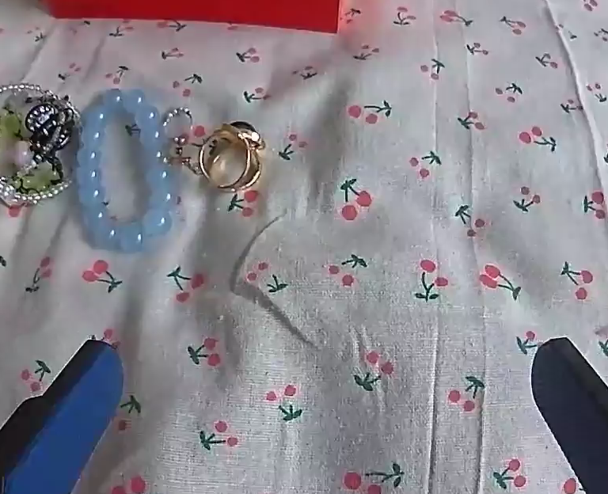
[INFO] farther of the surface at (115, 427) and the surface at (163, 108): surface at (163, 108)
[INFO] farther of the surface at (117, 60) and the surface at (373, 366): surface at (117, 60)
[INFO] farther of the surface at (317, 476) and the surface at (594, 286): surface at (594, 286)
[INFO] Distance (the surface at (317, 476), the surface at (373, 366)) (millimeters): 42
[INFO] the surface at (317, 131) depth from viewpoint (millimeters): 208
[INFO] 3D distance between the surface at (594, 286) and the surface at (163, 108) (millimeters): 207
